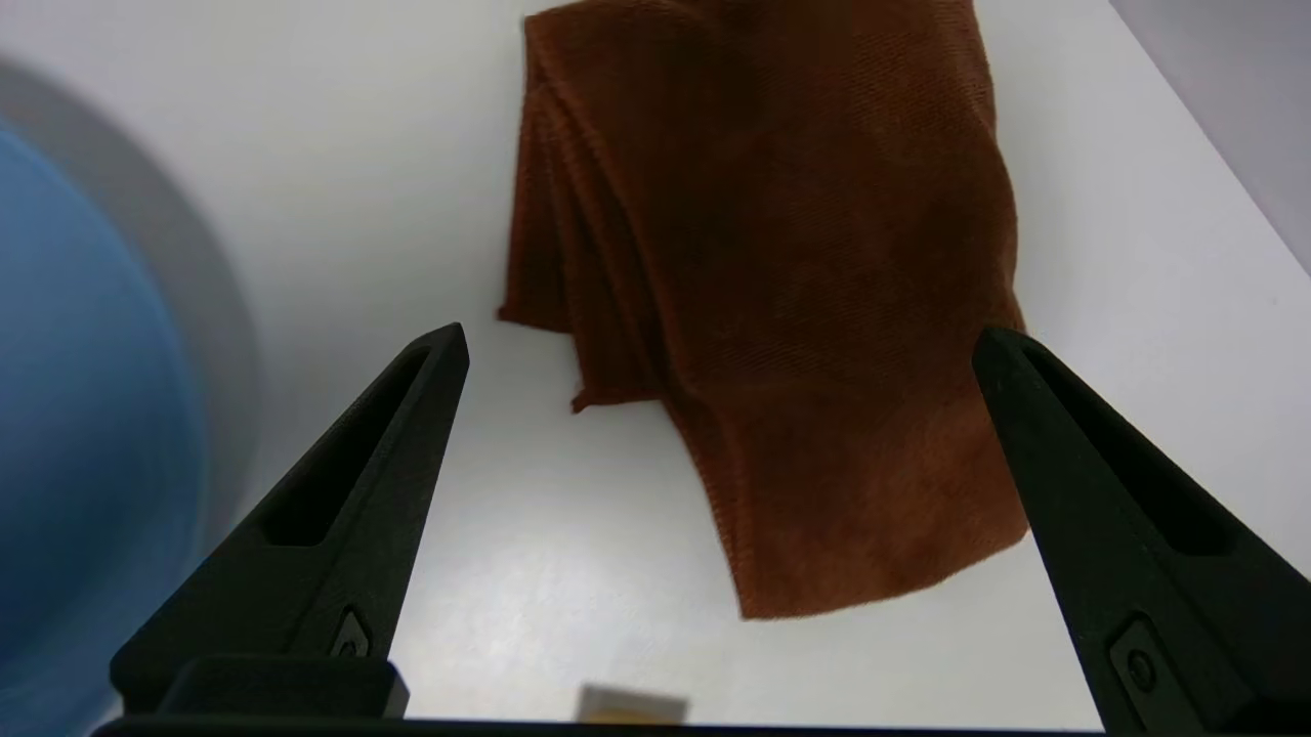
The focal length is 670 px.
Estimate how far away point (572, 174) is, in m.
0.199
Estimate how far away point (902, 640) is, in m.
0.236
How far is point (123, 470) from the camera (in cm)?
18.2
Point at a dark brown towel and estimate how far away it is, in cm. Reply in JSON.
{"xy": [762, 242], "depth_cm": 19.6}
